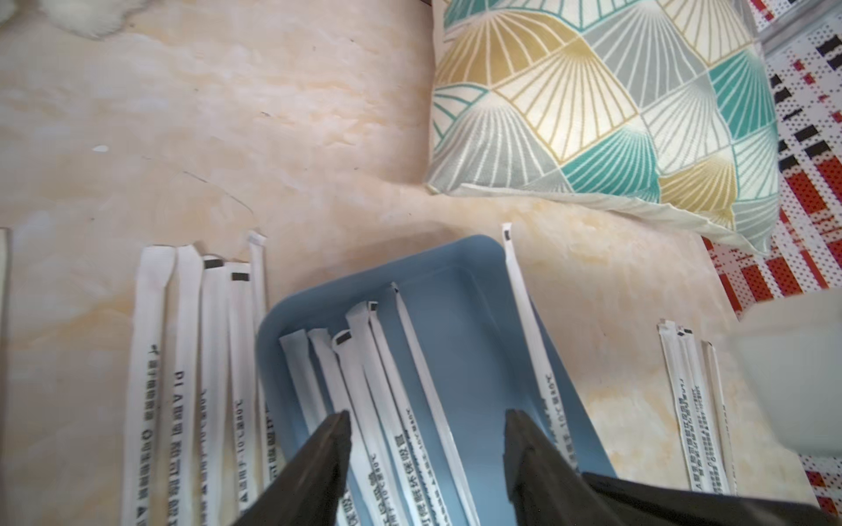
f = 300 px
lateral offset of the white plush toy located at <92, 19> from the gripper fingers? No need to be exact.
Roughly 21 cm left for the white plush toy located at <92, 19>.
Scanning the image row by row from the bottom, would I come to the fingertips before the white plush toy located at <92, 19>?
Yes.
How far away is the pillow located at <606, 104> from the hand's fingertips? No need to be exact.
Around 23 cm to the pillow located at <606, 104>.
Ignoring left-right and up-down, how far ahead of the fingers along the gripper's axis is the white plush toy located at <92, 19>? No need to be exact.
17 cm.
